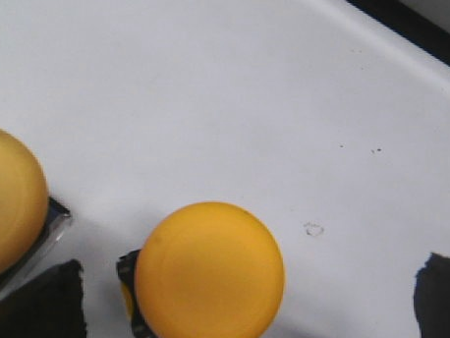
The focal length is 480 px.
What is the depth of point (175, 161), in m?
0.20
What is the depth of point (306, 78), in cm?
23.1
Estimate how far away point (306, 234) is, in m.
0.21
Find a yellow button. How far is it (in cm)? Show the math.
Pixel: (208, 268)
Edge pixels: (156, 333), (264, 225)
Span in the image = sqrt((264 - 156)**2 + (333 - 225)**2) = 153 px
True span ~ 3.8 cm
Distance = focal length * true span / span in the image = 480 * 3.8 / 153 = 11.9 cm
